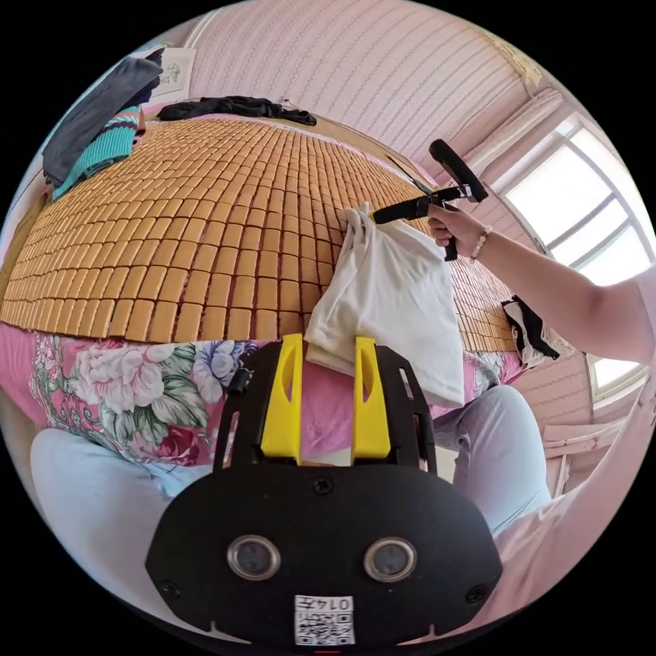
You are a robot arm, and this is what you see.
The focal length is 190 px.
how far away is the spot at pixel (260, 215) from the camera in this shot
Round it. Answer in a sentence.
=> Measured from the camera, the spot at pixel (260, 215) is 21 cm away.
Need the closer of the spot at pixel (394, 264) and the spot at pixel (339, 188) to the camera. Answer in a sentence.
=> Comparing how far the spot at pixel (394, 264) and the spot at pixel (339, 188) are from the camera, the nearer is the spot at pixel (394, 264).
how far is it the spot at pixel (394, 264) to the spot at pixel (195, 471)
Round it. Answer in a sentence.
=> The straight-line distance between the spot at pixel (394, 264) and the spot at pixel (195, 471) is 33 cm.
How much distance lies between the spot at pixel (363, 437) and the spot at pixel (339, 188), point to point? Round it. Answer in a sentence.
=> The distance of the spot at pixel (363, 437) from the spot at pixel (339, 188) is about 44 cm.
